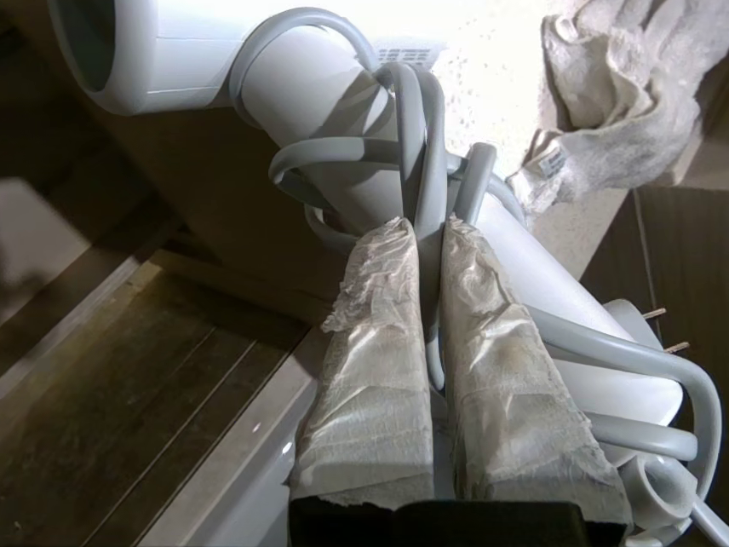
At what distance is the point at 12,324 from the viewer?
0.740 metres

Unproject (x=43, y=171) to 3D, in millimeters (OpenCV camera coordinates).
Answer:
(-434, -138, 742)

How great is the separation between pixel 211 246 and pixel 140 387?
0.218 metres

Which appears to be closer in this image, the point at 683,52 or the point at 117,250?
the point at 683,52

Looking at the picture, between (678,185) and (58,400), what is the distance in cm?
79.3

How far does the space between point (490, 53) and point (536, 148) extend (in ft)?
0.265

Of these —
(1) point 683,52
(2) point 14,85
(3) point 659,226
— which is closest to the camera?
(1) point 683,52

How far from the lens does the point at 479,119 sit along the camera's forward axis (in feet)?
1.133

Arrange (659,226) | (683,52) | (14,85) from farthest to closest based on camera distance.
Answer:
(14,85) > (659,226) > (683,52)

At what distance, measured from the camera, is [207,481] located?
1.850ft

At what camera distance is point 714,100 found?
54.0 centimetres

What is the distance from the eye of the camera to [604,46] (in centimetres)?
37.4

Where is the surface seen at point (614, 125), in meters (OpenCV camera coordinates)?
(0.175, -0.104, 0.374)

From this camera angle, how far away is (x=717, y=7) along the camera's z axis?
427mm

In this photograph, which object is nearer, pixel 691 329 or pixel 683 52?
pixel 683 52

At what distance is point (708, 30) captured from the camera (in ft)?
1.384

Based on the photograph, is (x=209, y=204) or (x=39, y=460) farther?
(x=39, y=460)

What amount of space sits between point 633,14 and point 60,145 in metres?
0.708

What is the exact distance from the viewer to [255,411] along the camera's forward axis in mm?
595

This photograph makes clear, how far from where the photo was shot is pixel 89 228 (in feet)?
2.630

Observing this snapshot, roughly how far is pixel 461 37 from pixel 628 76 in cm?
13.0

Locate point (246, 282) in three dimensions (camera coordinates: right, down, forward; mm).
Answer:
(-136, 10, 637)

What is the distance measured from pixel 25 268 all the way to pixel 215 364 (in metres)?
0.324
